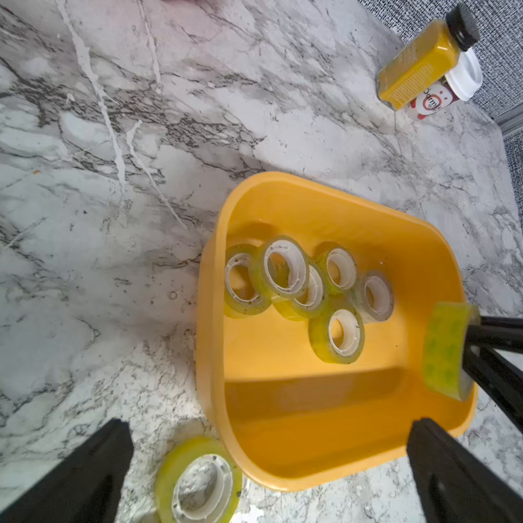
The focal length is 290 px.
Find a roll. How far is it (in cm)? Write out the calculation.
Pixel: (245, 306)
Edge pixels: (247, 244), (247, 316)
Size in the image = 316 - 244 = 72 px
True size ≈ 4.6 cm
Depth = focal length · true size / size in the image = 290 · 4.6 / 72 = 18.5 cm
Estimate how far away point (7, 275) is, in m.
0.147
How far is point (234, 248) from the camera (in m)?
0.208
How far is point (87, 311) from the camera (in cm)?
16.3
